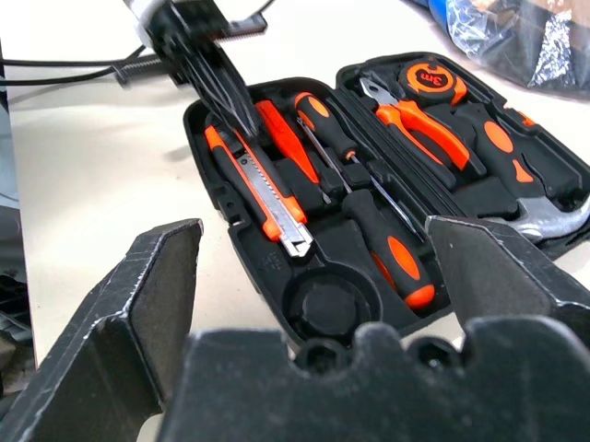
Operator: Which is at less depth: the spot at (32, 16) or the spot at (223, 103)?
Robot: The spot at (223, 103)
Operator: For the log: distance between the spot at (377, 280) and the utility knife at (263, 197)? No need to be exact. Spell it out.
Robot: Nine centimetres
Operator: Does the camera see the spot at (367, 91) from a shorter distance than the spot at (381, 191)?
Robot: Nope
Operator: What's the camera's distance to the utility knife at (263, 197)? No need to be exact. Spell it out.
Robot: Twenty-five centimetres
Operator: Please estimate how far the spot at (223, 103) lies from the spot at (377, 198). No need to be exact. Spell it out.
Robot: Thirteen centimetres
Operator: Not the pixel distance, the real one: how far is the spot at (381, 191) from the spot at (367, 91)? No need to be exact. Spell it out.
Robot: Twelve centimetres
Operator: How far away from the viewer does the spot at (377, 198) sit? No need to be exact. Spell it out.
Robot: Twenty-seven centimetres
